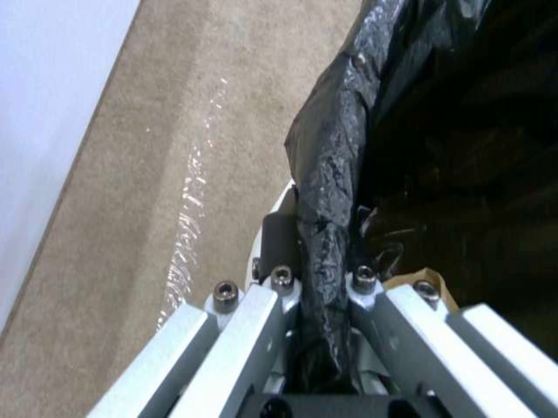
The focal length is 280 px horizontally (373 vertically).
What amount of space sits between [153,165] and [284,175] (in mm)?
243

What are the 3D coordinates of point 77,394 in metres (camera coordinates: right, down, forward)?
(-0.272, 0.189, 0.381)

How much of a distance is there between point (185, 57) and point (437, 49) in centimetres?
57.5

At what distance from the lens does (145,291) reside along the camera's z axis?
43.9 cm

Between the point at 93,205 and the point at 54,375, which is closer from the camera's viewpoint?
the point at 54,375

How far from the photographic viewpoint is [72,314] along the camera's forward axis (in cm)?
41.2

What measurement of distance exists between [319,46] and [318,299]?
71.5 cm

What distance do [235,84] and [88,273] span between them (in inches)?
15.06

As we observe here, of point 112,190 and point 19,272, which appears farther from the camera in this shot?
point 112,190

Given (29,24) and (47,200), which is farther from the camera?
(47,200)

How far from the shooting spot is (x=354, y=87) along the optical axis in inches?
4.48

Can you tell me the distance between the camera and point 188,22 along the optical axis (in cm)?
64.9

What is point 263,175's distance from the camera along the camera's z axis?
54.6 cm

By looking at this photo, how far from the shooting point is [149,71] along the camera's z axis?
584 mm

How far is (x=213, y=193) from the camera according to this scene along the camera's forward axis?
0.514 m

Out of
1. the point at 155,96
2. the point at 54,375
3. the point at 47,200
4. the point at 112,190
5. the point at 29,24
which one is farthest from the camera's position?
the point at 155,96

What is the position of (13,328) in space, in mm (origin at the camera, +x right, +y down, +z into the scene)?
(-370, 125, 395)

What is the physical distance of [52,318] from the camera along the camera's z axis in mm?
407

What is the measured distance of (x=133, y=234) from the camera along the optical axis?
0.466 m

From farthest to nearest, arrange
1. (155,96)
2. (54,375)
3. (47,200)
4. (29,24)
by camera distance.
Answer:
1. (155,96)
2. (47,200)
3. (54,375)
4. (29,24)

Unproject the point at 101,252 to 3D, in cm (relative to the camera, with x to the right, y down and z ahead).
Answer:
(-28.1, 5.2, 44.9)

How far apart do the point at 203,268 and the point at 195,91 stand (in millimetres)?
286
